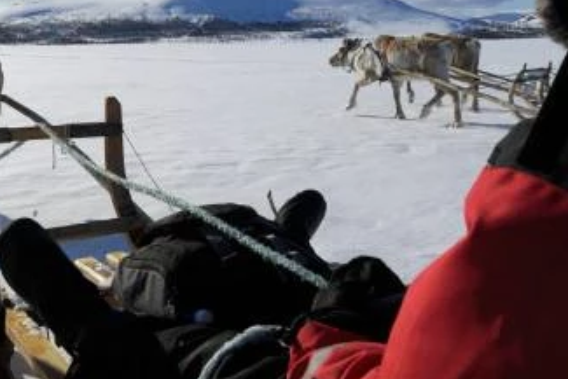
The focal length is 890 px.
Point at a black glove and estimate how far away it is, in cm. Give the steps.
Position in the image: (360, 299)
Endpoints: (308, 316), (404, 287)
Apparent size = sqrt((404 - 308)^2 + (316 - 287)^2) = 100 px
Real size ≈ 14.4 cm
Distance = focal length * real size / apparent size = 890 * 14.4 / 100 = 128.2 cm
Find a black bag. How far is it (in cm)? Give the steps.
Position in the image: (214, 273)
Endpoints: (116, 271), (324, 275)
Apparent size = sqrt((324 - 116)^2 + (275 - 271)^2) = 208 px
Real size ≈ 39.3 cm
Distance = focal length * real size / apparent size = 890 * 39.3 / 208 = 168.2 cm
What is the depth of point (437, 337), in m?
0.855
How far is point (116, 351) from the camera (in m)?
1.398
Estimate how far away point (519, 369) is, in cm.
81.6
